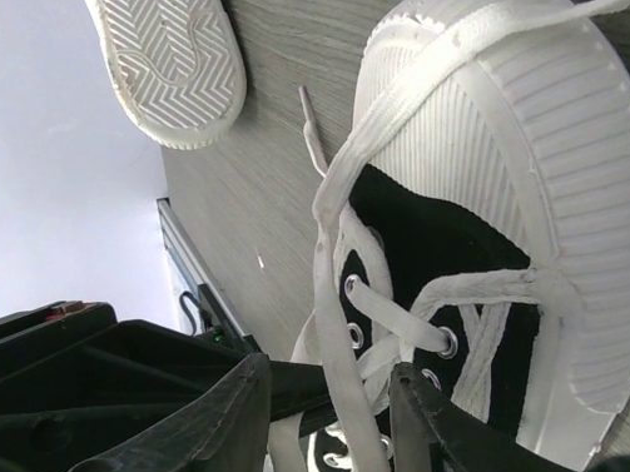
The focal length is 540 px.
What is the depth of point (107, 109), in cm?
66.7
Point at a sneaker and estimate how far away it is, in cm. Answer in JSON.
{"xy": [490, 199], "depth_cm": 12.0}
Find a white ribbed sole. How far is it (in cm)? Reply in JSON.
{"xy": [526, 142], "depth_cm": 11.1}
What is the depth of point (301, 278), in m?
0.351
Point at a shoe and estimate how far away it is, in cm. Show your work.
Location: (169, 43)
Edges: (111, 83), (237, 44)
Size in pixels = √((237 − 111)² + (83 − 44)²) = 132 px
Actual size ≈ 7.6 cm
Depth = focal length × actual size ÷ size in pixels = 540 × 7.6 ÷ 132 = 31.1 cm
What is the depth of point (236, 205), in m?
0.436
